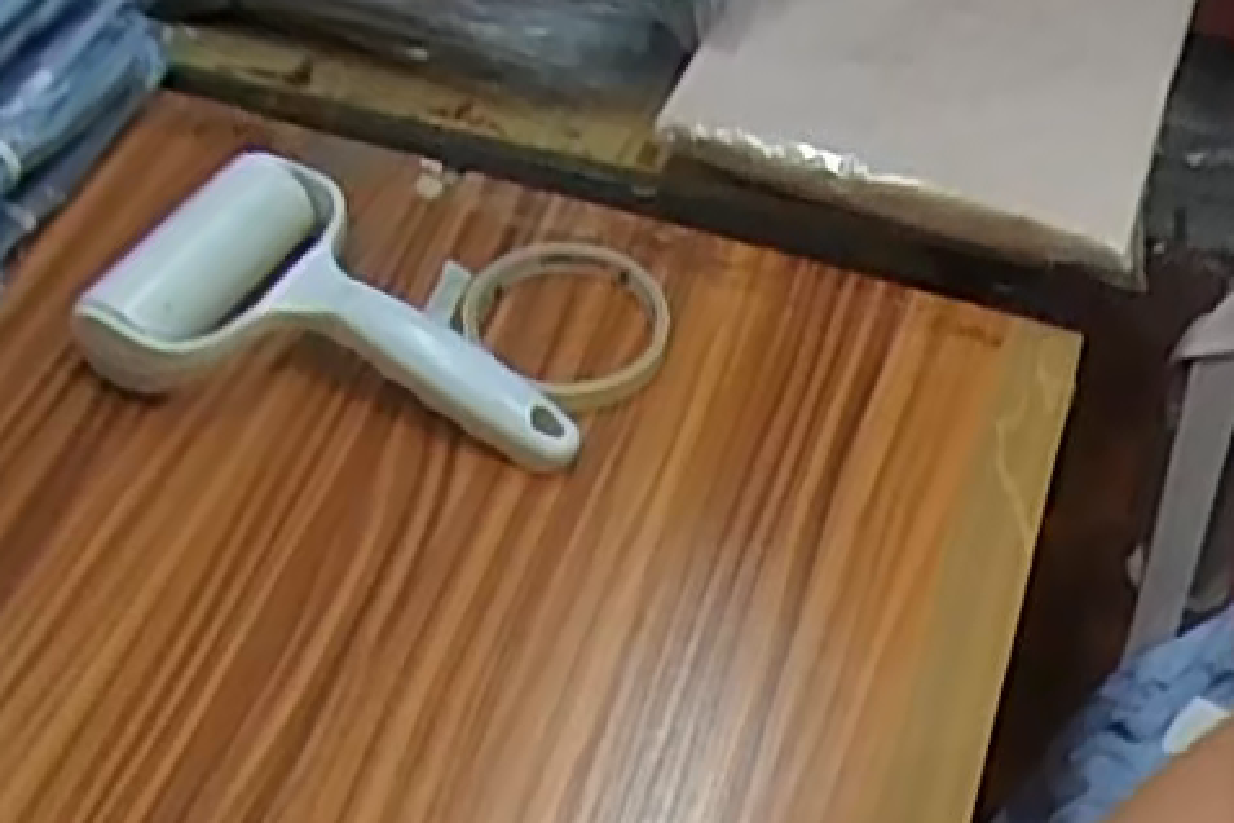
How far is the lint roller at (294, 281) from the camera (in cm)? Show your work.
Endpoints: (72, 330), (578, 427)
Actual size: about 20.1 cm
Size in pixels = sqrt((578 - 72)^2 + (427 - 330)^2) = 515 px
Focal length: about 1600 px
Distance = focal length * actual size / size in pixels = 1600 * 20.1 / 515 = 62.4 cm
